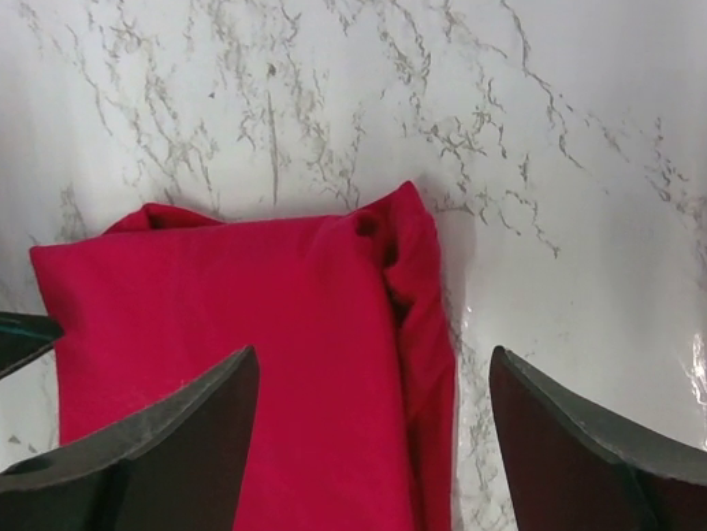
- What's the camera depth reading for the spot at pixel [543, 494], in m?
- 0.10 meters
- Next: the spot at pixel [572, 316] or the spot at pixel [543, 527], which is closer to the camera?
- the spot at pixel [543, 527]
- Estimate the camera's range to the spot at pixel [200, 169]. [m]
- 0.28 meters
